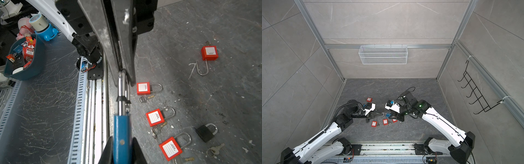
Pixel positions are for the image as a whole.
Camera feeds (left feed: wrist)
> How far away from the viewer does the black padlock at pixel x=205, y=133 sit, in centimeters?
approximately 28.8 centimeters
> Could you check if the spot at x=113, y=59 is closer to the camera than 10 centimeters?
yes
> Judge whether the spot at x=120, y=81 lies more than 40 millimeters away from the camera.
yes
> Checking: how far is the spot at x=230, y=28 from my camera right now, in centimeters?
approximately 43.0 centimeters
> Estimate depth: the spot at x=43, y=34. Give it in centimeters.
approximately 55.5 centimeters
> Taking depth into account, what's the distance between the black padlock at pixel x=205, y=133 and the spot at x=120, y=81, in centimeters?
approximately 32.0 centimeters
